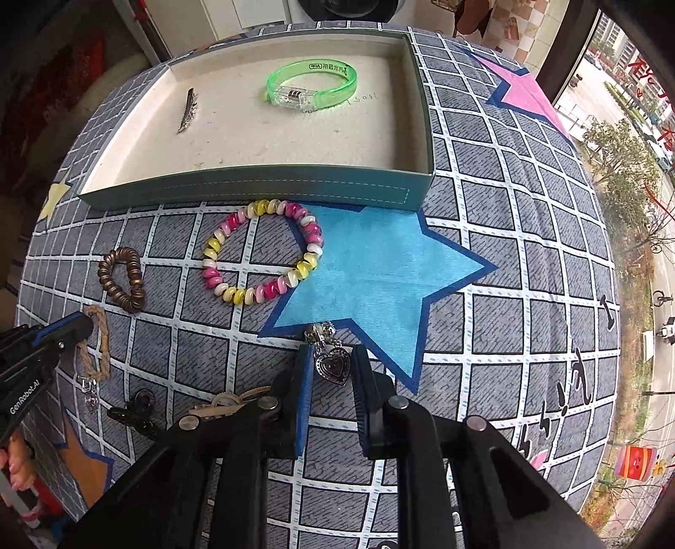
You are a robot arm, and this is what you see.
<question>By what amount is point (530, 142) deeper than point (217, 364)?</question>
<answer>2.1 centimeters</answer>
<question>How much further away from here is point (308, 113) than point (193, 373)?</question>
<answer>3.3 centimeters</answer>
<question>Can you tell how much farther the camera is from point (507, 233) than from point (244, 171)?</question>
<answer>2.2 centimeters</answer>
<question>Along the viewing direction, how far away is point (457, 386)?</question>
<answer>11.2 centimeters</answer>
